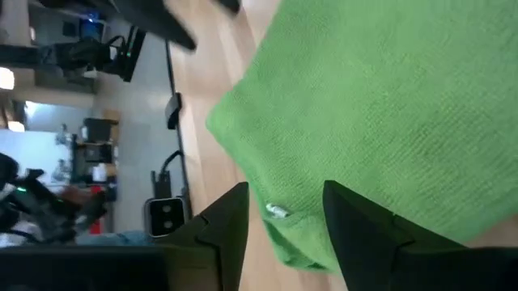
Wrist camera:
The depth of the small white tag at x=276, y=211 is 160 millimetres.
Getting the TCP in line with the small white tag at x=276, y=211 takes 0 millimetres left and 37 millimetres down.
